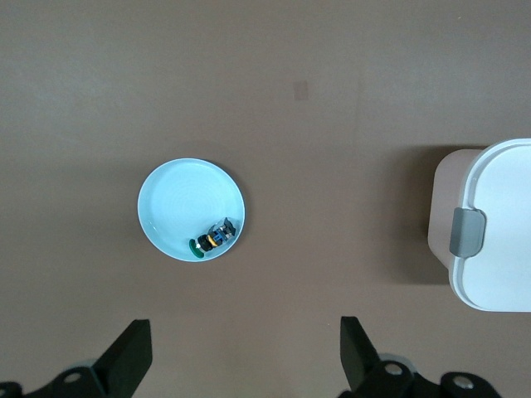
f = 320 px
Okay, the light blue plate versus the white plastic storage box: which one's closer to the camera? Looking at the light blue plate and the white plastic storage box, what sits nearer the lens is the white plastic storage box.
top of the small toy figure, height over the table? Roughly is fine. Measured up from the table, the highest point of the small toy figure is at 33 millimetres.
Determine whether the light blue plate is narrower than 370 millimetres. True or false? True.
